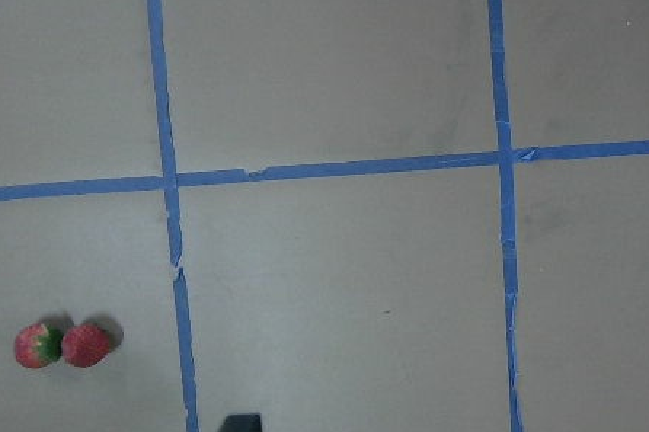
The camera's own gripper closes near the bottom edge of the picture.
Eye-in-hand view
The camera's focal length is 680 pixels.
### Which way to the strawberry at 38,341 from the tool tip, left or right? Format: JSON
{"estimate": "left"}

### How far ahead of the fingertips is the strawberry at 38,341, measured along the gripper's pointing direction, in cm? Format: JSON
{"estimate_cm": 30.3}

